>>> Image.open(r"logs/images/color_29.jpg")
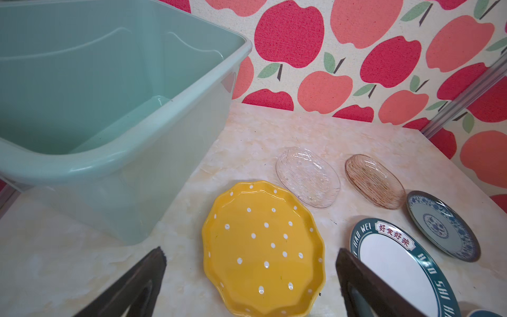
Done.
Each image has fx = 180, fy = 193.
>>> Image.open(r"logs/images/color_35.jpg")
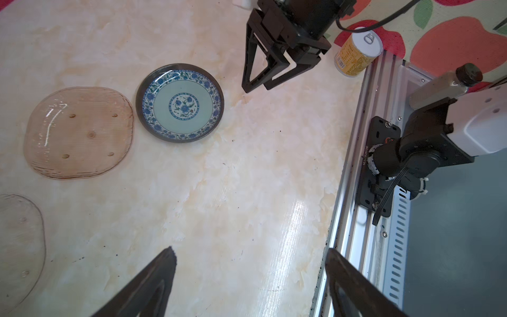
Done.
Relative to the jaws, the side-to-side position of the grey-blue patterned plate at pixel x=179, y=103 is 5.0 inches left.
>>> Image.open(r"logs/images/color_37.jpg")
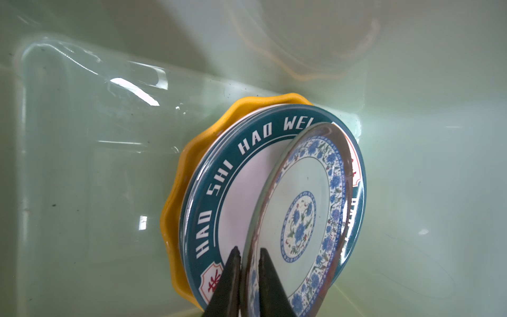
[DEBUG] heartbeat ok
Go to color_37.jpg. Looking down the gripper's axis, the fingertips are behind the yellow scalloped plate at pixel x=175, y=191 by 1.5 inches.
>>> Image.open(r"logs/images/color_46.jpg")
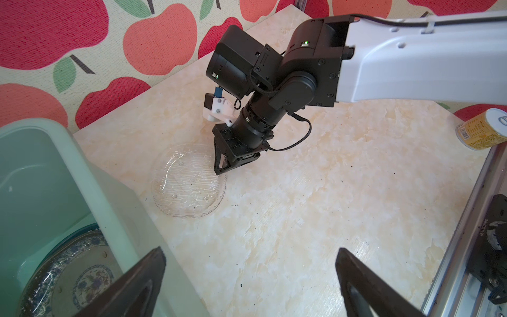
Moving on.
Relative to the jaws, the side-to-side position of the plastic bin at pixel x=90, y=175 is 6.1 inches left.
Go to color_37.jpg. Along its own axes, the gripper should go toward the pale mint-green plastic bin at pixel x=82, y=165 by 4.3 inches left and 1.1 inches up.
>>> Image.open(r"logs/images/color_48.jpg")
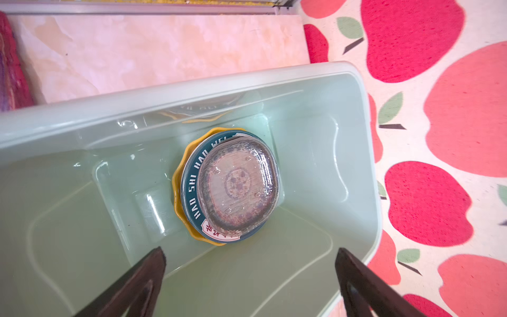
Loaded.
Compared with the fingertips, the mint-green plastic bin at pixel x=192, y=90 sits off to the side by 1.5 inches left.
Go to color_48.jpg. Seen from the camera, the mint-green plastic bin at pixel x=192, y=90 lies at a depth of 4.8 inches.
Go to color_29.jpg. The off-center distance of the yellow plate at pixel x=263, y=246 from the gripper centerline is 0.9 inches right.
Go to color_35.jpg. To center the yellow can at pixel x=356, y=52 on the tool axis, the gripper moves 9.2 inches right and 4.0 inches up.
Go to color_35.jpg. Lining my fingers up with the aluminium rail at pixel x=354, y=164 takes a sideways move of 8.7 inches right.
